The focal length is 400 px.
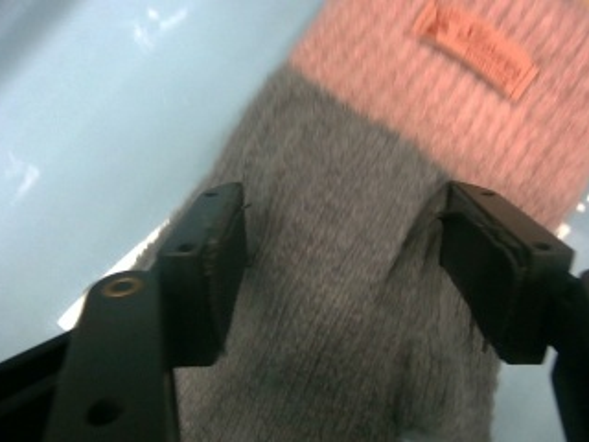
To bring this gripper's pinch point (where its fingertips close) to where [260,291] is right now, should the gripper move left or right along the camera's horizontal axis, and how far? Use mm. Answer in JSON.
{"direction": "left", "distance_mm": 20}

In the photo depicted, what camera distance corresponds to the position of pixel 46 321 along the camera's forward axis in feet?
0.458

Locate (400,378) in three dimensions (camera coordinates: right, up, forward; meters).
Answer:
(0.027, -0.039, 0.098)

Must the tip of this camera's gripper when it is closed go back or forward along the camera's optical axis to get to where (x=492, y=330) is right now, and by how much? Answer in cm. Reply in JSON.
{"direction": "back", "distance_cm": 3.2}

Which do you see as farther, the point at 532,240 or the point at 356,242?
the point at 356,242

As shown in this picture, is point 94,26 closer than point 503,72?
No

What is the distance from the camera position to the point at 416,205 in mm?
95

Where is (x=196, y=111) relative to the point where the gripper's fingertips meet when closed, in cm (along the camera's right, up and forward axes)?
(-4.7, 3.5, 3.9)

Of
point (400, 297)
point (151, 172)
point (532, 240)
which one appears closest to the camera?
point (532, 240)

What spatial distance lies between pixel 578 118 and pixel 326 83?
0.067 meters

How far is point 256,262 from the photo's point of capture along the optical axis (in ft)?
0.328

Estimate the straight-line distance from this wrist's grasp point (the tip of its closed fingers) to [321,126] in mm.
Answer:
22

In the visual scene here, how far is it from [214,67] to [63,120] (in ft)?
0.191

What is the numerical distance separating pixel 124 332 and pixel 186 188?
0.089 meters

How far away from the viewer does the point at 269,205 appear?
0.341 ft

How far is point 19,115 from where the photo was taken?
152 mm

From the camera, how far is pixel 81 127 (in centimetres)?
14.9

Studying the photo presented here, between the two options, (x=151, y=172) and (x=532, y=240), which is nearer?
(x=532, y=240)

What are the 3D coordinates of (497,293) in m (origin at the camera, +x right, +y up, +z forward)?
(0.038, -0.014, 0.073)

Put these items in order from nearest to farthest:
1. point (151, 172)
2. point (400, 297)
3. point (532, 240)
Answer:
1. point (532, 240)
2. point (400, 297)
3. point (151, 172)

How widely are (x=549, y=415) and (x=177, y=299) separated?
125 millimetres

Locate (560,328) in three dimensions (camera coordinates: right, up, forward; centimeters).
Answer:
(4.5, -1.8, 6.5)

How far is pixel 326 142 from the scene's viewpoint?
107 millimetres

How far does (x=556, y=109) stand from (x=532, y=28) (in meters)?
0.022

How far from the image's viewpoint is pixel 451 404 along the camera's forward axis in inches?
3.61

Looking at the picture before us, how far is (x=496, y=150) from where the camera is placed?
100 mm

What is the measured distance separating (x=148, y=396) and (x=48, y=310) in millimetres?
113
